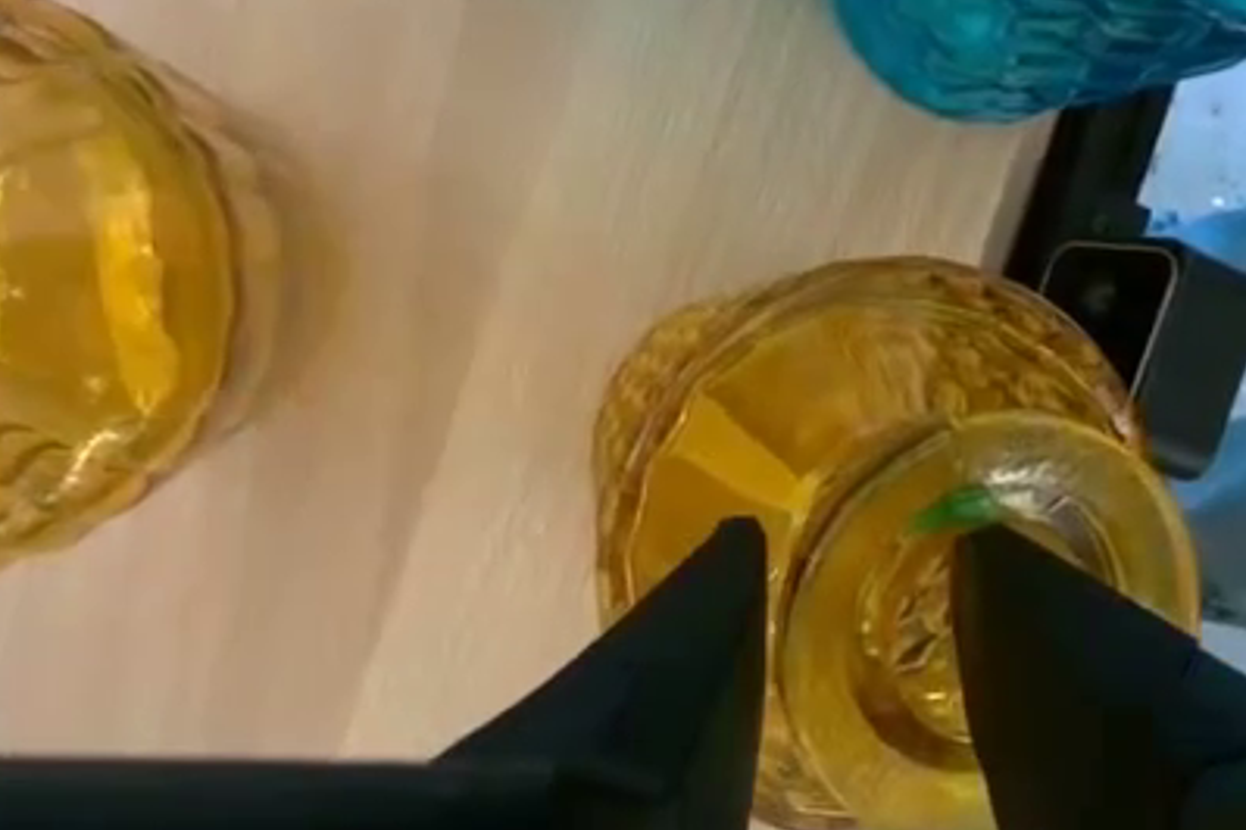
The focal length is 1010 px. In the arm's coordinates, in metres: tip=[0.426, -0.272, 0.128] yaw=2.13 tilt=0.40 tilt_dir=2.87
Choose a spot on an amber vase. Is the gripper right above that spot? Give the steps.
Amber vase: at (872, 404)
Going straight down, the gripper lands at: (854, 558)
Offset right in the image ~ 0.003 m
Offset up in the image ~ 0.017 m
Image right, in the arm's axes = (cos(yaw), sin(yaw)) = (cos(2.13), sin(2.13)) = (-0.531, 0.848)
Image up, in the arm's axes = (-sin(yaw), cos(yaw)) = (-0.848, -0.531)
Move = offset right * image right + offset up * image up = 0.003 * (-0.531, 0.848) + 0.017 * (-0.848, -0.531) = (-0.016, -0.006) m
Target = tip + move = (0.426, -0.272) + (-0.016, -0.006) = (0.410, -0.278) m
Length of the move = sqrt((-0.016)**2 + (-0.006)**2) = 0.017 m
Lined up (within 0.02 m)? 0.017 < 0.02, so yes
